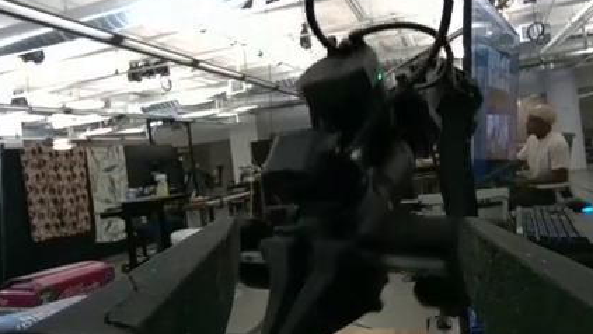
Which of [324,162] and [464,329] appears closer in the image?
[324,162]

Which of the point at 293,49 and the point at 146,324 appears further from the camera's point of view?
the point at 293,49

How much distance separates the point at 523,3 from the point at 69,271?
5.874 meters

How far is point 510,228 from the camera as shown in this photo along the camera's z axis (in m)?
1.099

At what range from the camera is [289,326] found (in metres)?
0.253

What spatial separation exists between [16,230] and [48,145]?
1044 millimetres

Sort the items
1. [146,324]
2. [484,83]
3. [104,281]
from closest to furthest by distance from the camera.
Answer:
[146,324] < [104,281] < [484,83]

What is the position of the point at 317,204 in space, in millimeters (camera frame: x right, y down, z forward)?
(14, 24, 303)

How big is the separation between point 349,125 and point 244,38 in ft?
17.860

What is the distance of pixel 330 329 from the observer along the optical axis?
26.7cm

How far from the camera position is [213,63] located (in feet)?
18.088

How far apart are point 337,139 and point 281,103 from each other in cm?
550.8

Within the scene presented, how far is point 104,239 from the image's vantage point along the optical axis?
5626mm

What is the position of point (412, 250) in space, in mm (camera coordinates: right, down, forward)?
(68, 48, 262)

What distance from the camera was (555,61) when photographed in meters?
5.146

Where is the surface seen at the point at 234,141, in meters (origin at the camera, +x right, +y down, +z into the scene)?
(-0.742, -0.318, 5.536)

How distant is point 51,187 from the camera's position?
5.395 metres

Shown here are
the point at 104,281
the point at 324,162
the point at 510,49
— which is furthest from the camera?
the point at 510,49

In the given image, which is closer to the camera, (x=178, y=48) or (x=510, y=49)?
(x=510, y=49)

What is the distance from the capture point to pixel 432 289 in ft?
0.887

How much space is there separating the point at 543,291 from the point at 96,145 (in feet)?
20.513

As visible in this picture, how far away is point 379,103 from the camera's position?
329 mm

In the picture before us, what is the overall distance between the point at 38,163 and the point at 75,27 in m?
2.253
